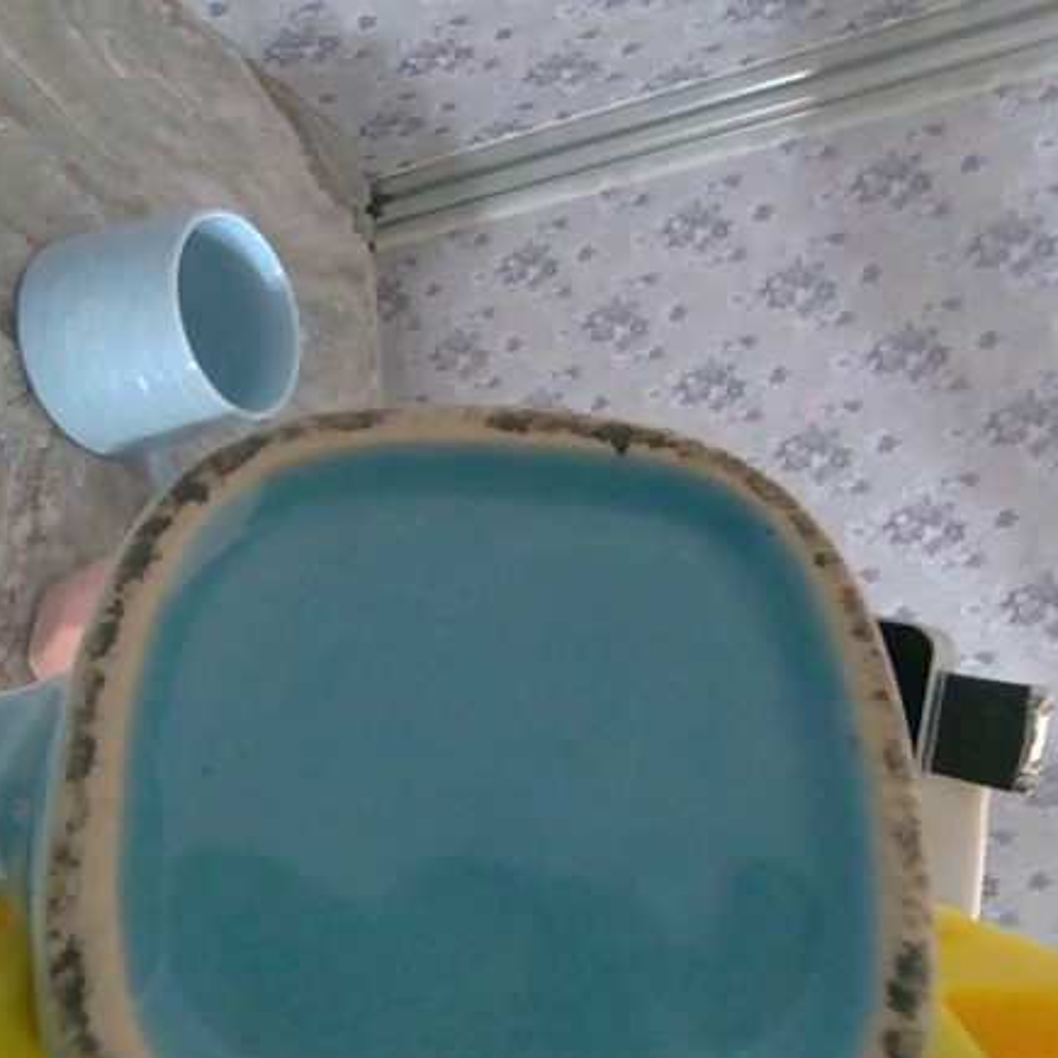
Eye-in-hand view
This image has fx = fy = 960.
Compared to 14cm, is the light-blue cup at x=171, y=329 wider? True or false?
false
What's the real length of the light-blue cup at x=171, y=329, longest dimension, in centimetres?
Probably 12.6cm.
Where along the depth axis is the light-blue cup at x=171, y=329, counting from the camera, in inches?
It's about 15.0in away.
